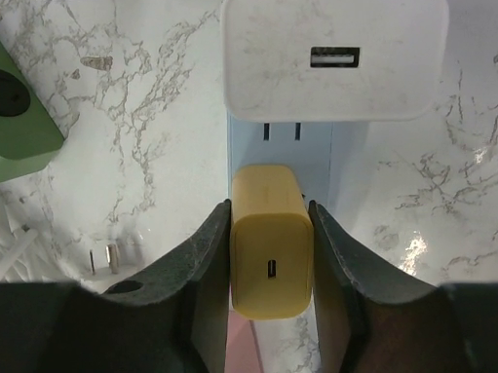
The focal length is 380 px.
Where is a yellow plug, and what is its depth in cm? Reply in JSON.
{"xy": [272, 237], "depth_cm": 12.0}
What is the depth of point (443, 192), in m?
0.170
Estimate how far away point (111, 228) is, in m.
0.265
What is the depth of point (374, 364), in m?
0.060
